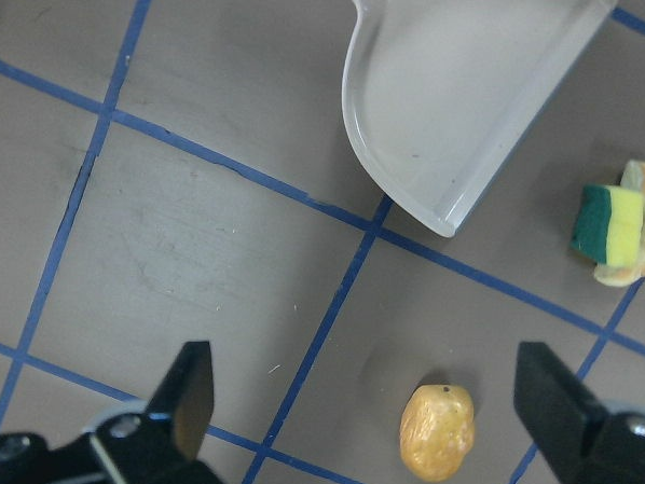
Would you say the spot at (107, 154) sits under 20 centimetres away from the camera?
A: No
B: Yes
A

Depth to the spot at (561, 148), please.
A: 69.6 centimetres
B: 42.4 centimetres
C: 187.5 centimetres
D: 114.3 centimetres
B

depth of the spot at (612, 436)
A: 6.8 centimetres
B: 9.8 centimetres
B

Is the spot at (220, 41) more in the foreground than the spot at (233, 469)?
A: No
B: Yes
B

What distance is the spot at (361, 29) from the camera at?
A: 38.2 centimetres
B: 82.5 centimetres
A

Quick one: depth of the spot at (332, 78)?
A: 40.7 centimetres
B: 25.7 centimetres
A

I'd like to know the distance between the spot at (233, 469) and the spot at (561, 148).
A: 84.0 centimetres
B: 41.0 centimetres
B

